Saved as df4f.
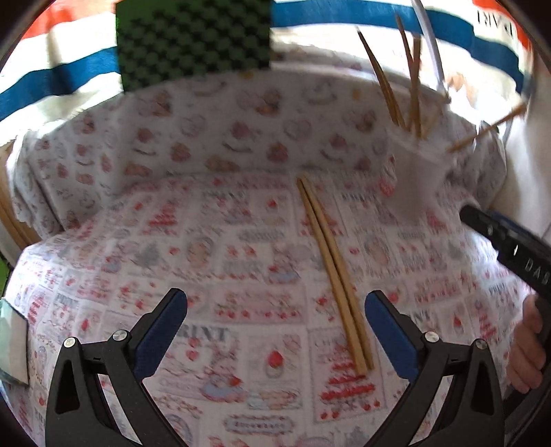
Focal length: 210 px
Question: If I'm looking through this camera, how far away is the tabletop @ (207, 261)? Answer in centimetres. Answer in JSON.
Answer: {"answer_cm": 18.1}

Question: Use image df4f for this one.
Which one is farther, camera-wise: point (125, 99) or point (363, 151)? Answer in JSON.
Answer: {"answer": "point (363, 151)"}

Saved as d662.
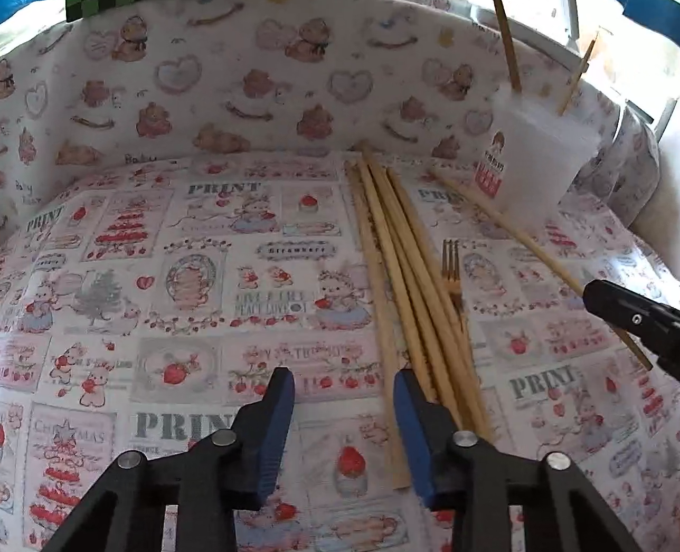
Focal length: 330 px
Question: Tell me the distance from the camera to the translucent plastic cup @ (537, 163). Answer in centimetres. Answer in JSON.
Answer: {"answer_cm": 19.3}

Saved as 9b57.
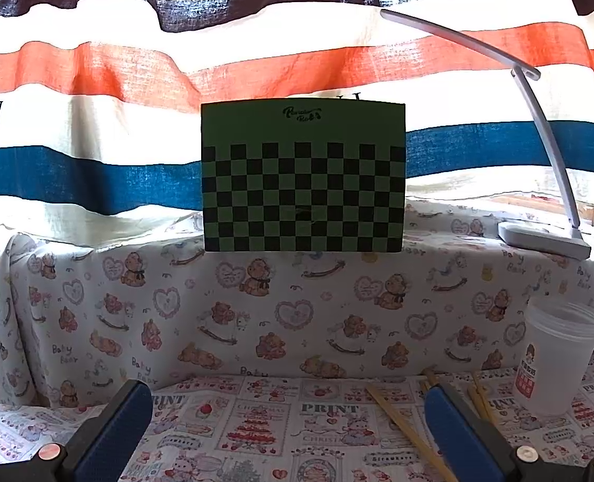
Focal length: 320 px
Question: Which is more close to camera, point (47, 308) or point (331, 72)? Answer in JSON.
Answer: {"answer": "point (47, 308)"}

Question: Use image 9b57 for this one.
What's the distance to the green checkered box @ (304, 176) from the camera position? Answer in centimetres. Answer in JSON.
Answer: {"answer_cm": 25.9}

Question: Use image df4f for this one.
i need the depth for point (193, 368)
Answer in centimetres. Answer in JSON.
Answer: {"answer_cm": 11.6}

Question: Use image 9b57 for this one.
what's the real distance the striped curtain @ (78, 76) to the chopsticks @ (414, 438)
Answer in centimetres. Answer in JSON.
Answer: {"answer_cm": 49.8}

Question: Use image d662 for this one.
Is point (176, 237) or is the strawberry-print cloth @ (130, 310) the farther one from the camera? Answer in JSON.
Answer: {"answer": "point (176, 237)"}

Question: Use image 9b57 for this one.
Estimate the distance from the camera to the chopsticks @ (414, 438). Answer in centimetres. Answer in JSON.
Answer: {"answer_cm": 21.6}

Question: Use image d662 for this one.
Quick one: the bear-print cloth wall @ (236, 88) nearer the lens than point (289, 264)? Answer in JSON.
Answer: {"answer": false}

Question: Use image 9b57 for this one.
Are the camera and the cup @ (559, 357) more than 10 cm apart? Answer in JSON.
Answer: {"answer": true}

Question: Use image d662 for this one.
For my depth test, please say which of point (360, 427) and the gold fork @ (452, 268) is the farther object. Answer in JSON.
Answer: {"answer": "gold fork @ (452, 268)"}

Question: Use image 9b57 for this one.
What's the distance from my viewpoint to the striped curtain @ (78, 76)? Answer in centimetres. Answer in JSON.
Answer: {"answer_cm": 27.1}

